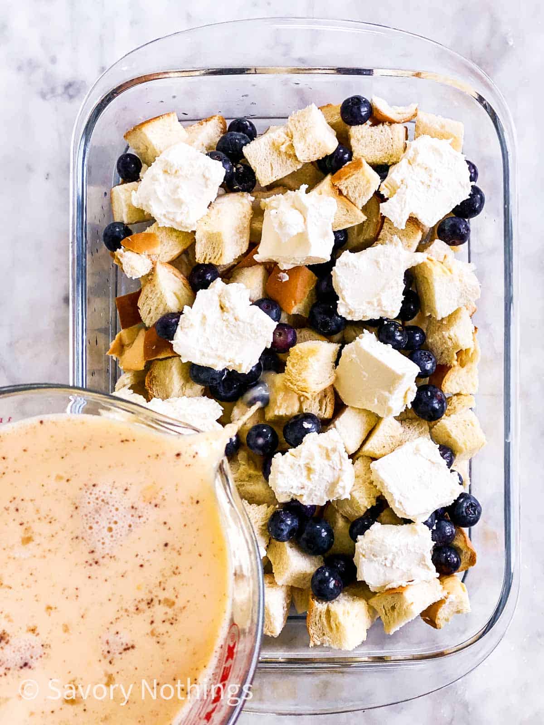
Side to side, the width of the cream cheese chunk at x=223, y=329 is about 2.0 inches.
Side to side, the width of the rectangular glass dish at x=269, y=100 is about 9.6 inches.
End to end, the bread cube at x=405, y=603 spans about 1.3 inches.
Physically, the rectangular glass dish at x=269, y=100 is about 14.3 inches in length.
